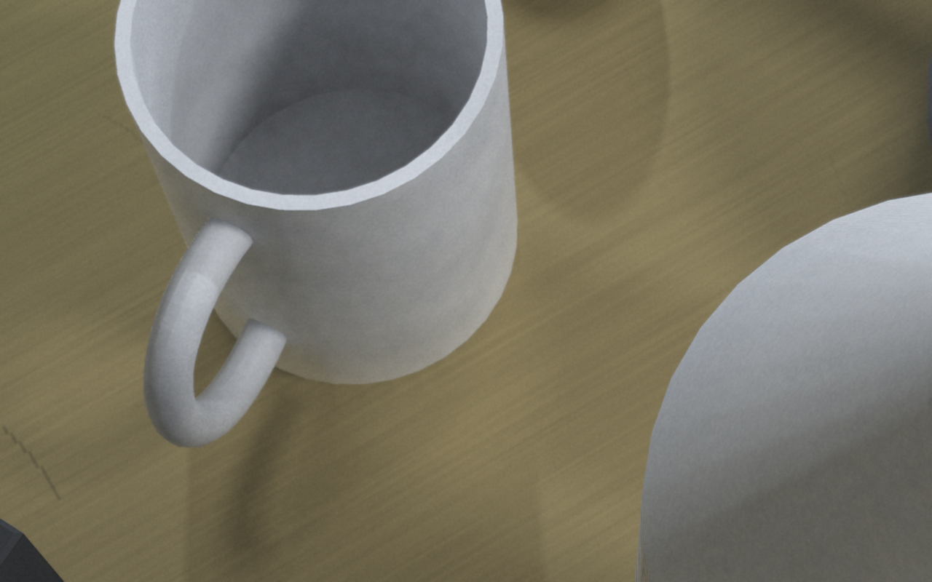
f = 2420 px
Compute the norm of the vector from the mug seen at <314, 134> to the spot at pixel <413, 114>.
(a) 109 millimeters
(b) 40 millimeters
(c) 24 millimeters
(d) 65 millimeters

c

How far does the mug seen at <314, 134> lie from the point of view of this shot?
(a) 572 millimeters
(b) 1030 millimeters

a

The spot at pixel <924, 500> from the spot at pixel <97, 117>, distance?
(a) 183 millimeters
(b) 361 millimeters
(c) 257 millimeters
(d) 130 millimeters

b

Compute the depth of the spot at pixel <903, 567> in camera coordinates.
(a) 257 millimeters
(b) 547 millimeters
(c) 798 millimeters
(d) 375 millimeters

a

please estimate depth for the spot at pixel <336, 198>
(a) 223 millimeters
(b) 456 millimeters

b

